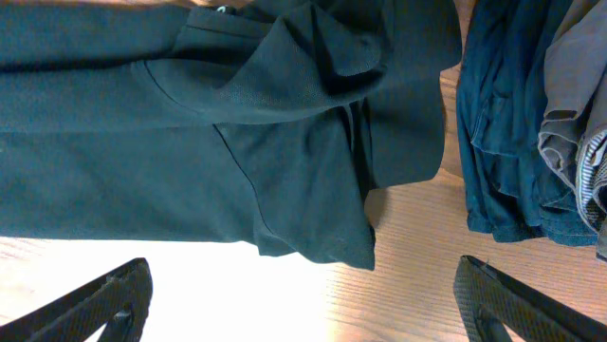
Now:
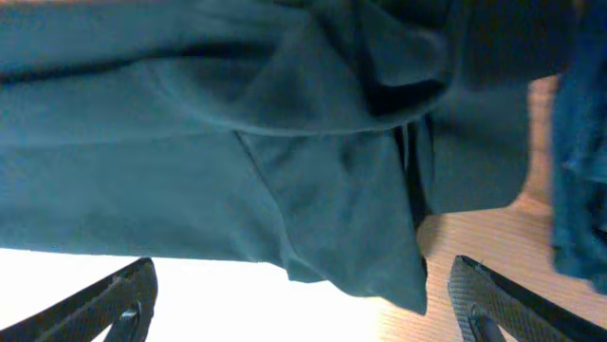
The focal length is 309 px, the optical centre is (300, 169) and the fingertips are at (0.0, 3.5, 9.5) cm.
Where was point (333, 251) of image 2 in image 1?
[297, 223]
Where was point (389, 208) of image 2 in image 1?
[341, 182]
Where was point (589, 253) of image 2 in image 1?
[491, 212]
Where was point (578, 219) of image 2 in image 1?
[482, 187]
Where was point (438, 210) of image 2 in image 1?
[380, 184]
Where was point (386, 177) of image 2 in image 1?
[337, 156]
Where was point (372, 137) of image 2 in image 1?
[326, 125]
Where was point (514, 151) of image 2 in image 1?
[434, 133]
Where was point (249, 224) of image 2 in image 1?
[226, 207]
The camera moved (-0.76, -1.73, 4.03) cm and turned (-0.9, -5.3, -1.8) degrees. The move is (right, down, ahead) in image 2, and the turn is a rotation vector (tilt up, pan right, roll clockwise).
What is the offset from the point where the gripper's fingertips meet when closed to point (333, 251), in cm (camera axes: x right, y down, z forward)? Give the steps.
Same point in image 1: (297, 223)
Lens distortion: small
Corrected for the turn = (297, 223) rotated by (0.9, 5.3, 1.8) degrees = (324, 218)
Shift in y = 218 - 251 = -33 px
Pixels from centre = 218 - 169 = 49 px
Depth = (focal length * move down - pixels from centre * move ahead) / shift = (309 * (-1.73) - 49 * 4.03) / (-33) = (-534.57 - 197.47) / (-33) = -732.04 / (-33) = 22.2 cm
Right of the camera = (x - centre x) * depth / focal length = (333 - 300) * 22.2 / 309 = 2.4 cm
Down from the camera = (y - centre y) * depth / focal length = (251 - 169) * 22.2 / 309 = 5.9 cm
Offset = (right, down, depth) - fingertips = (2.4, 5.9, 22.2) - (0.0, 3.5, 9.5) = (2.4, 2.4, 12.7) cm
Between the fingers? no
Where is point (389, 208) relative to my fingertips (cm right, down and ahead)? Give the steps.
Same point in image 1: (341, 182)
Lens distortion: small
Corrected for the turn = (341, 182) rotated by (0.9, 5.3, 1.8) degrees = (370, 179)
Shift in y = 179 - 208 = -29 px
Pixels from centre = 179 - 169 = 10 px
Depth = (focal length * move down - pixels from centre * move ahead) / shift = (309 * (-1.73) - 10 * 4.03) / (-29) = (-534.57 - 40.3) / (-29) = -574.87 / (-29) = 19.8 cm
Right of the camera = (x - centre x) * depth / focal length = (389 - 300) * 19.8 / 309 = 5.7 cm
Down from the camera = (y - centre y) * depth / focal length = (208 - 169) * 19.8 / 309 = 2.5 cm
Offset = (right, down, depth) - fingertips = (5.7, 2.5, 19.8) - (0.0, 3.5, 9.5) = (5.7, -1.0, 10.3) cm
Between the fingers? no
